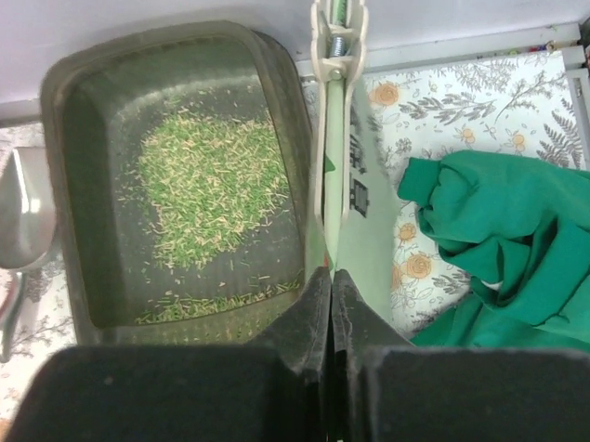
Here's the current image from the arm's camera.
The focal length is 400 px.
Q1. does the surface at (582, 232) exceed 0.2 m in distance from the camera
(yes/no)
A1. yes

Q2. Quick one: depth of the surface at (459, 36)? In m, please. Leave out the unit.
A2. 0.456

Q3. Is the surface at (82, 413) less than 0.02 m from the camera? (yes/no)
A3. no

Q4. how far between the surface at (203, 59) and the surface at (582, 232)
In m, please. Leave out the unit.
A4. 0.409

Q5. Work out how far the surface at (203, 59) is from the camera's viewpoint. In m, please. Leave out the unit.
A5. 0.447

